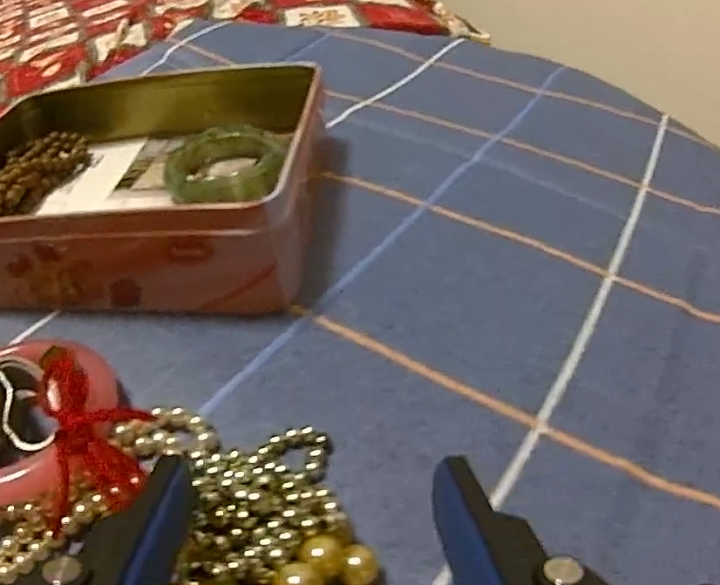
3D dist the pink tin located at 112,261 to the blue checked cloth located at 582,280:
19.0 centimetres
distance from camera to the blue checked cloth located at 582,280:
21.4 centimetres
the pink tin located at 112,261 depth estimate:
18.5 centimetres
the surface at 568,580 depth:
7.0 centimetres
